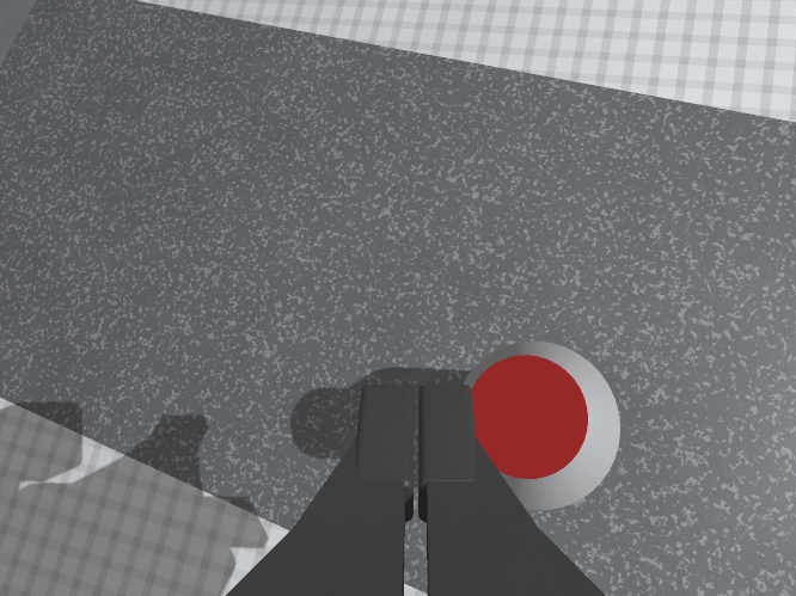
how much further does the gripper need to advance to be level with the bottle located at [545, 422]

0.04 m

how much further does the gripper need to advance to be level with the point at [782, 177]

0.19 m

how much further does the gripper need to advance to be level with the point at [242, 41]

0.32 m

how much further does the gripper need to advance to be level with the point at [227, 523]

0.11 m

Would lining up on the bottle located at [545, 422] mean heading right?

yes

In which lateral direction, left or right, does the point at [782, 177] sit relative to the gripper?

right

